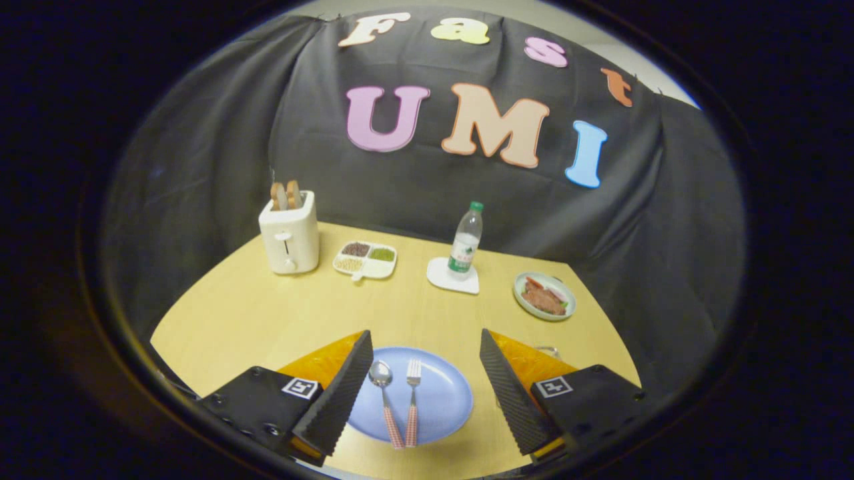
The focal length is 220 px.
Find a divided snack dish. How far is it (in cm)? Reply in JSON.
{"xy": [365, 261], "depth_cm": 56.3}
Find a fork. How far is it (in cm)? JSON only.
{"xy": [412, 400], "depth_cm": 24.7}
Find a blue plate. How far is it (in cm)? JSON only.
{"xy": [444, 394], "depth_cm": 26.2}
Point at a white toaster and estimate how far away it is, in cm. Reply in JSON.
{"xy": [289, 240], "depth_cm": 41.9}
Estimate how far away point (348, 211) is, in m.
0.794
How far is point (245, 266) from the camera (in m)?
0.434
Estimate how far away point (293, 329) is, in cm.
33.0
